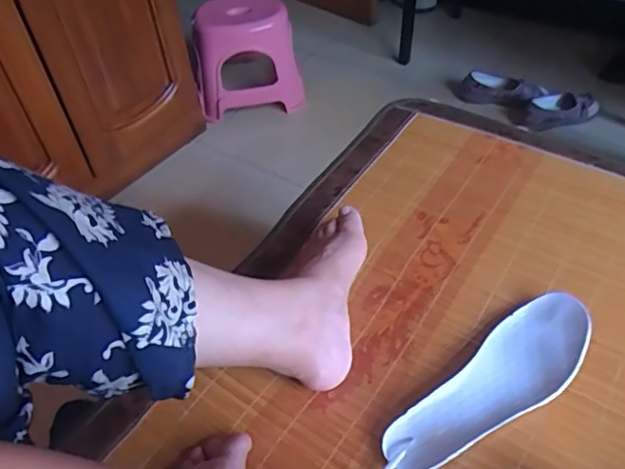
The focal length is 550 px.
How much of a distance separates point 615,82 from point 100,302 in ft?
7.154

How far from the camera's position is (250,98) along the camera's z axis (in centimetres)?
173.3

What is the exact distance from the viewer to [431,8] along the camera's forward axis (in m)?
2.459

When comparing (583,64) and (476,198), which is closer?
(476,198)

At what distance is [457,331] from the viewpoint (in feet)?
1.988

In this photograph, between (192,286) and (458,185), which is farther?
(458,185)

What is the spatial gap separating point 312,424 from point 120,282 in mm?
262

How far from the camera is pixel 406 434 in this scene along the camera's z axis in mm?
526

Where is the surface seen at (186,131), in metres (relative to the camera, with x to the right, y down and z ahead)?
(-0.373, -0.305, 1.616)

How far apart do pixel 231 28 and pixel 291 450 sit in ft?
4.382

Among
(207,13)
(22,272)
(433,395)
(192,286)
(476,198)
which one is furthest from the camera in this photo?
(207,13)

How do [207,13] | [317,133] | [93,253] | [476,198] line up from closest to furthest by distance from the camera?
[93,253]
[476,198]
[207,13]
[317,133]

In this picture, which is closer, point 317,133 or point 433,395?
point 433,395

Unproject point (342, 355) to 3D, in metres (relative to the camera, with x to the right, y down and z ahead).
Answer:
(0.030, 0.122, 0.558)

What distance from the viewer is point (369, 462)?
0.517 m

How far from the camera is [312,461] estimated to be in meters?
0.518

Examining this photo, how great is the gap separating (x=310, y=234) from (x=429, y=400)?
0.273 m

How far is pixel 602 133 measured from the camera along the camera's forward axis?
5.678 ft

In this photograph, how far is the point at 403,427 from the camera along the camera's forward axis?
0.529 m

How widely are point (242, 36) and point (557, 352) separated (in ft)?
4.368

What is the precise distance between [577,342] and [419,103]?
473 mm

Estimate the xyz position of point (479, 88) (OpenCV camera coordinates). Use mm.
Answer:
(561, -491, 1866)

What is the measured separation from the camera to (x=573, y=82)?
206.1 centimetres
